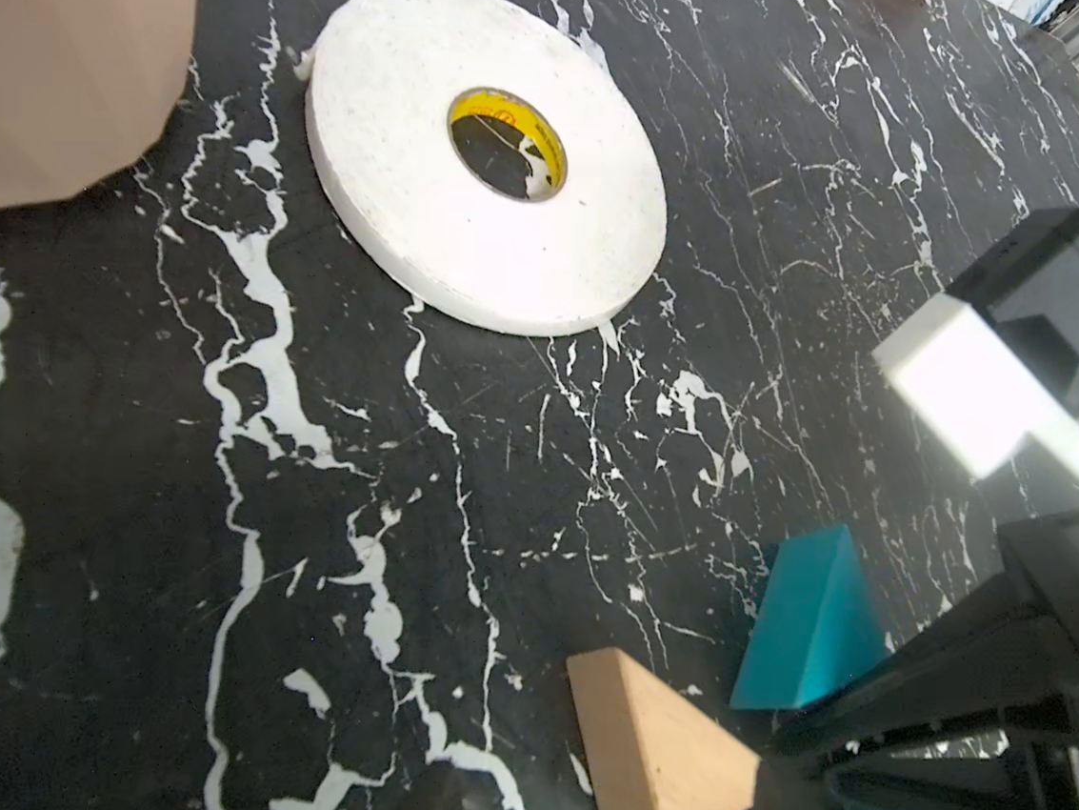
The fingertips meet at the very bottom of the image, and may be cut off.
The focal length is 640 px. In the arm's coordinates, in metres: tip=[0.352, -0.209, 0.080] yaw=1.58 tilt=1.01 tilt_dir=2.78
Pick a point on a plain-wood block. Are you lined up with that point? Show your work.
Plain-wood block: at (672, 771)
Spot straight below the gripper: (464, 777)
Error right in the image ≈ 0.038 m
Error up in the image ≈ 0.002 m
Image right, in the arm's axes = (cos(yaw), sin(yaw)) = (cos(1.58), sin(1.58)) = (-0.009, 1.000)
Image up, in the arm's axes = (-sin(yaw), cos(yaw)) = (-1.000, -0.009)
Move = error right * image right + error up * image up = 0.038 * (-0.009, 1.000) + 0.002 * (-1.000, -0.009) = (-0.002, 0.038) m
New position = tip + move = (0.352, -0.209) + (-0.002, 0.038) = (0.350, -0.171) m
Distance to move = sqrt((-0.002)^2 + 0.038^2) = 0.038 m
Lined up (within 0.02 m)? 0.038 >= 0.02, so no
